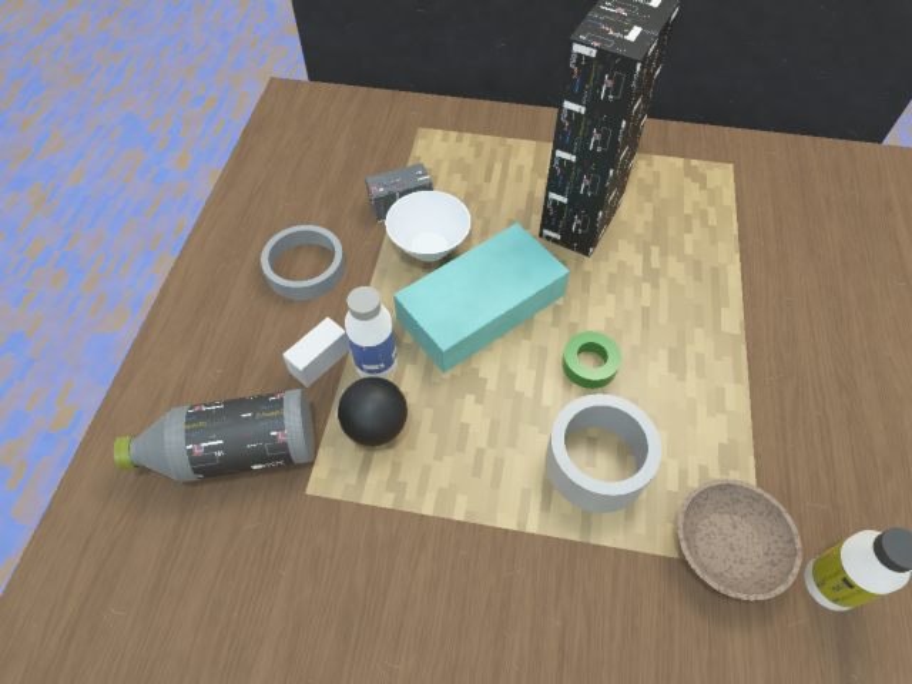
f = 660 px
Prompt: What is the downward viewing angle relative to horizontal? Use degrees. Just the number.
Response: 57

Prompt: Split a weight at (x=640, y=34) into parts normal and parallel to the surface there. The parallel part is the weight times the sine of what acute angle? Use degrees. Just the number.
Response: 0

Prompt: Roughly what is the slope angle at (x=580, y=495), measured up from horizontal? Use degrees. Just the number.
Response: 89

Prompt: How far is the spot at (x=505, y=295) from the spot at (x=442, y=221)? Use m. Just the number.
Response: 0.150

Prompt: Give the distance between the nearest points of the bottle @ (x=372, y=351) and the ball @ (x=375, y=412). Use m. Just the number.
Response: 0.019

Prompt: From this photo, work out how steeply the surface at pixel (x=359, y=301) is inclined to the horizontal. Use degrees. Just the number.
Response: 0

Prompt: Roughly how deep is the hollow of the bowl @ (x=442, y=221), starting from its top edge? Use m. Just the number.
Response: 0.043

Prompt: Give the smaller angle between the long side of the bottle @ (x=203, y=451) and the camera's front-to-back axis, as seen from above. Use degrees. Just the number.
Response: 80

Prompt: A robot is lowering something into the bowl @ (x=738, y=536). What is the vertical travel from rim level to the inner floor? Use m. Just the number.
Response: 0.025

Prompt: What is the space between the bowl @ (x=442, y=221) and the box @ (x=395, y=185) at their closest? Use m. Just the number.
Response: 0.013

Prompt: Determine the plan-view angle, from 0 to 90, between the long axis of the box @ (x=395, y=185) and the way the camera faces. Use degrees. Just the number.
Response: 69

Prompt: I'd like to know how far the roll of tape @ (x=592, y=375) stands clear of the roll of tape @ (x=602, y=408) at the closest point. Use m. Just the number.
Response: 0.032

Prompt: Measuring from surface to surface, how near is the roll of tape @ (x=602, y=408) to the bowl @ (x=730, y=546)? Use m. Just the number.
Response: 0.033

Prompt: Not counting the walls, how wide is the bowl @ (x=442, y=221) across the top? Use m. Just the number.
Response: 0.093

